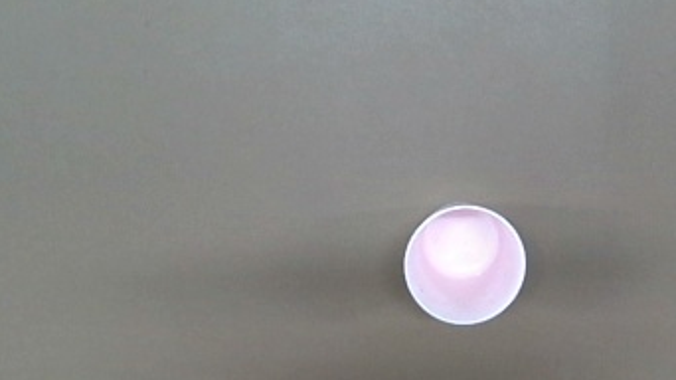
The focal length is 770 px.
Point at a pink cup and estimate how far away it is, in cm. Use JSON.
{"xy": [465, 254], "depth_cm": 56.0}
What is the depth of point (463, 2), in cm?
51.8
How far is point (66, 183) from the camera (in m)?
0.547
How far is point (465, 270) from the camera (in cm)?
56.3
